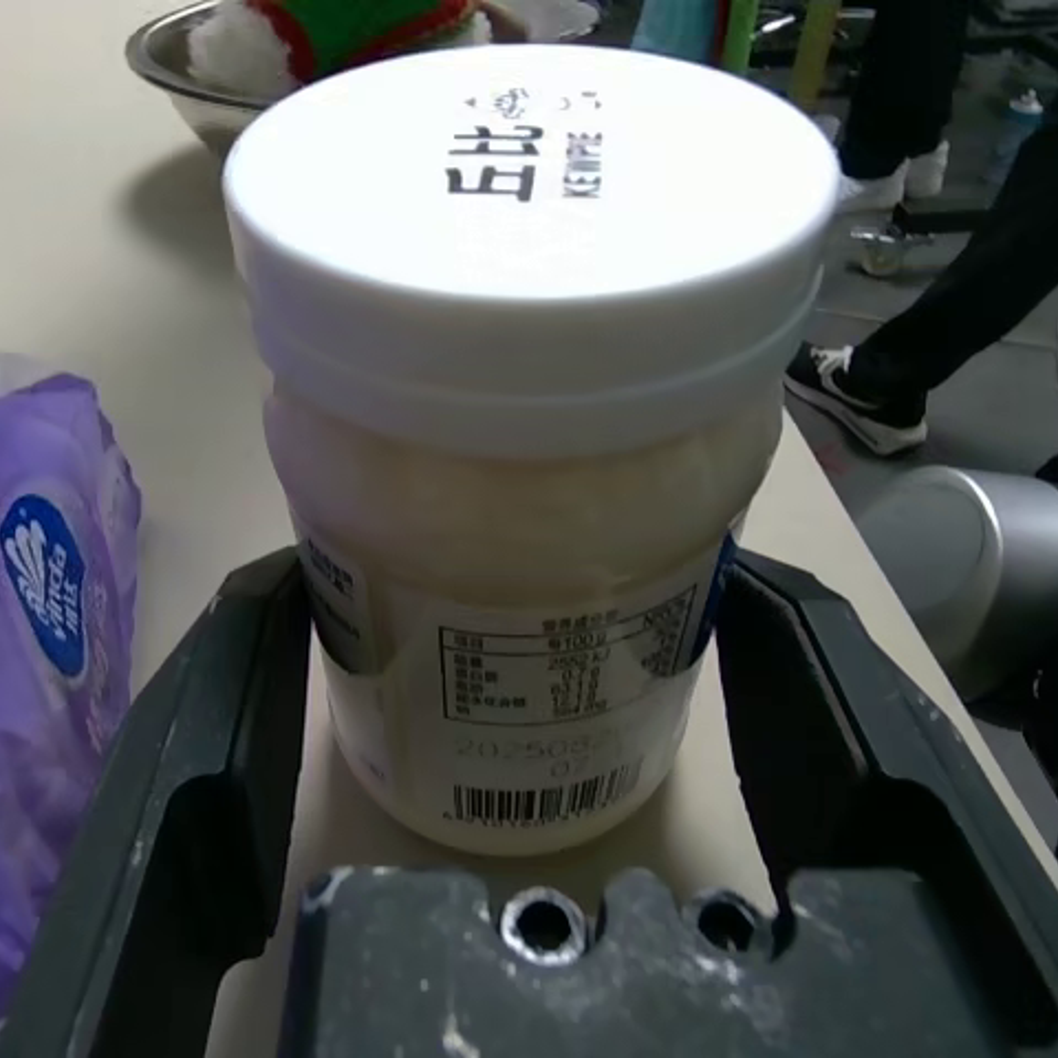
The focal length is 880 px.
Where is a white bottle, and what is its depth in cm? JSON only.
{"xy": [530, 265], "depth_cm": 6.3}
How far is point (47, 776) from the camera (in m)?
0.093
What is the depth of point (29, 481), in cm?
12.1
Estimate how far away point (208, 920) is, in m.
0.076
